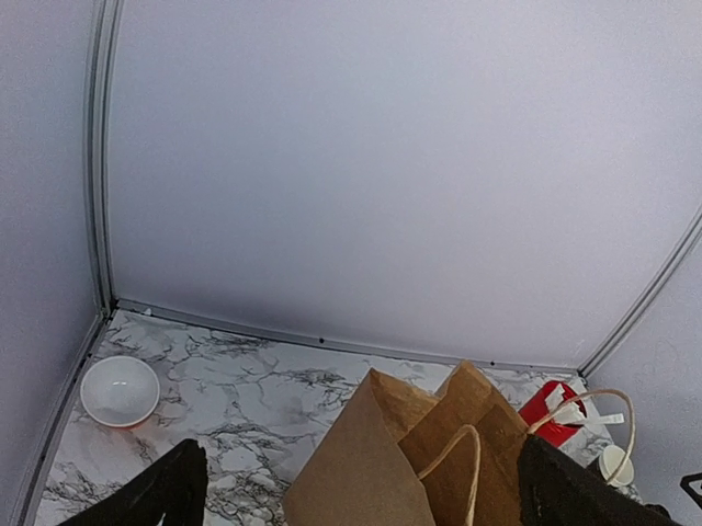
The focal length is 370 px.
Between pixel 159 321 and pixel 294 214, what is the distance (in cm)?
31.9

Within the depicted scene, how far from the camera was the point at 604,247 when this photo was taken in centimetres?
66.0

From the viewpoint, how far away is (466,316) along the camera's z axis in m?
0.73

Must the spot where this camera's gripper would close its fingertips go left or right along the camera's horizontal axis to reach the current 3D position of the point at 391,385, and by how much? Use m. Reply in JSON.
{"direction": "right", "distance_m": 0.024}

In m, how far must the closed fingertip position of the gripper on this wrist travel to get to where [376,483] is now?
0.17

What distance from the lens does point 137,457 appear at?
1.316 feet

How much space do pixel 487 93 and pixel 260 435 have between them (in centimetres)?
60.4

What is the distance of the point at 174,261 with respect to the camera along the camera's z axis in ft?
1.94

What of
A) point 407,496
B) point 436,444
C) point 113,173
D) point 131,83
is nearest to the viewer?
point 407,496

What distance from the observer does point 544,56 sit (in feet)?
1.44

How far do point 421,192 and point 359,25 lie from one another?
0.875 ft

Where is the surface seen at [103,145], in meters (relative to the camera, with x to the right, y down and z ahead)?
(-0.385, -0.189, 0.449)

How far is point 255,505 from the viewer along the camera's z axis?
1.353 ft

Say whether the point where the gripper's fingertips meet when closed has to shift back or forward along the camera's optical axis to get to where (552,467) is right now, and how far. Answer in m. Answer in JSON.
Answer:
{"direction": "back", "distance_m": 0.021}

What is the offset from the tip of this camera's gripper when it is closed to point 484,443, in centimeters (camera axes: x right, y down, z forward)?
(11.5, 10.6, 20.8)

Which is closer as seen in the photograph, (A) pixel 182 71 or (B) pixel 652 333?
(A) pixel 182 71

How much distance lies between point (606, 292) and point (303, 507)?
0.79 metres

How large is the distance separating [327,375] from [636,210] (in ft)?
2.31

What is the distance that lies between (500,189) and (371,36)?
1.030ft

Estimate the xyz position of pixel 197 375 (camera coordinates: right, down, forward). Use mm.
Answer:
(-259, 171, 547)

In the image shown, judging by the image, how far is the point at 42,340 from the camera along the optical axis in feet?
1.28

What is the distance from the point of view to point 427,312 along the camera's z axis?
0.71m

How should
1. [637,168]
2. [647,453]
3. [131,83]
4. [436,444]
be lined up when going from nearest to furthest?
[436,444] → [131,83] → [637,168] → [647,453]

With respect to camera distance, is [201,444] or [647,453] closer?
[201,444]

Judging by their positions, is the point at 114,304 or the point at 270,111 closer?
the point at 270,111

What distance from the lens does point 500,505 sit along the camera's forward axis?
0.27 m

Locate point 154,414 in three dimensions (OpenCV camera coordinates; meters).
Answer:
(-0.301, 0.214, 0.463)
